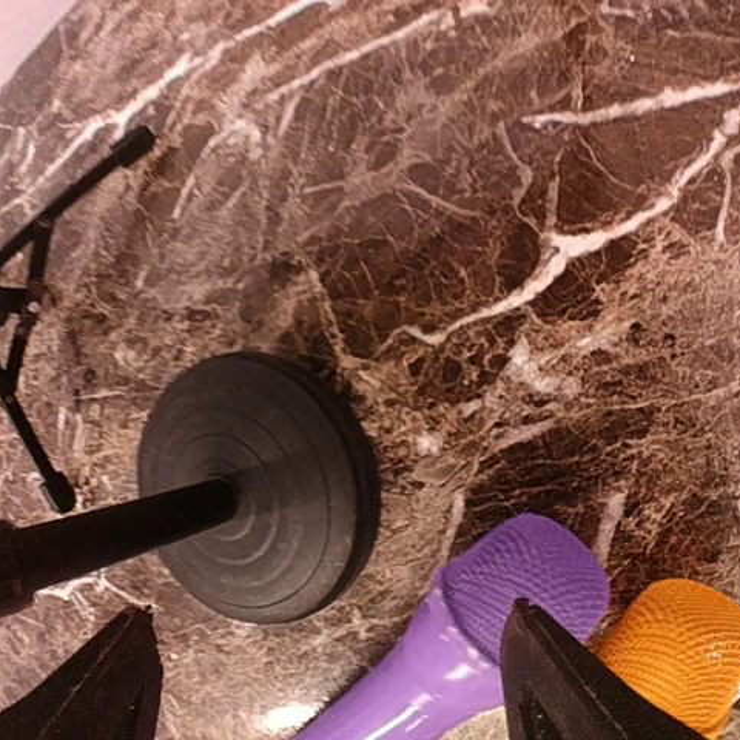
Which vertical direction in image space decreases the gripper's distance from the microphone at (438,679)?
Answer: Down
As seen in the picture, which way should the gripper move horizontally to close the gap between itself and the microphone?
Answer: Right
